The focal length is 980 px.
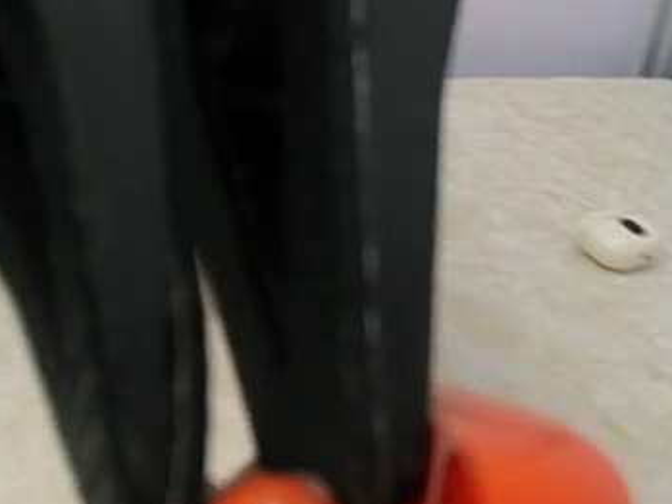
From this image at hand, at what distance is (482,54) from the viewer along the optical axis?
885 mm

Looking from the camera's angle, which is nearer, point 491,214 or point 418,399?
point 418,399

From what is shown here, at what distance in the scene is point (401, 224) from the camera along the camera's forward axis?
7.3 cm

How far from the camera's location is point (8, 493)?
37.7 cm

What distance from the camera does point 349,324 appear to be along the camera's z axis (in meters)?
0.073

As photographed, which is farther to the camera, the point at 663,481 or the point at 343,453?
the point at 663,481

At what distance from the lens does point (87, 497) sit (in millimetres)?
73

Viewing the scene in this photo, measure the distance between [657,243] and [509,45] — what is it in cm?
34.9

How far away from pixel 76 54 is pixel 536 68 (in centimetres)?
88.7

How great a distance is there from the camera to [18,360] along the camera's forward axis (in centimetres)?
44.5

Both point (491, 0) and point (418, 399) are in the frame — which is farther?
point (491, 0)

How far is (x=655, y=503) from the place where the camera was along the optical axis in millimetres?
429

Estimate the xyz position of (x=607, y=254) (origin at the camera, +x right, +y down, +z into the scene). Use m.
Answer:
(0.164, 0.002, 0.585)

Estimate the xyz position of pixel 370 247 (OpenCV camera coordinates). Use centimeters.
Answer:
(0.3, 0.0, 7.2)

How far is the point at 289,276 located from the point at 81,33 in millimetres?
27

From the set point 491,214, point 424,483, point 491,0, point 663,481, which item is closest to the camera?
point 424,483

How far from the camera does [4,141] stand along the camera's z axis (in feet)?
0.331

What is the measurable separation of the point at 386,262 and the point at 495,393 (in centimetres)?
42.0

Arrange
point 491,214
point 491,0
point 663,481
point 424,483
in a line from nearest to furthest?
point 424,483
point 663,481
point 491,214
point 491,0

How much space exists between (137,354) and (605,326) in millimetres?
506

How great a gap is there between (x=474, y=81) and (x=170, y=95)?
77.4cm

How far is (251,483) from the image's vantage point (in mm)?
69

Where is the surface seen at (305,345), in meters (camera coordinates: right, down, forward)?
(-0.002, 0.008, 0.080)
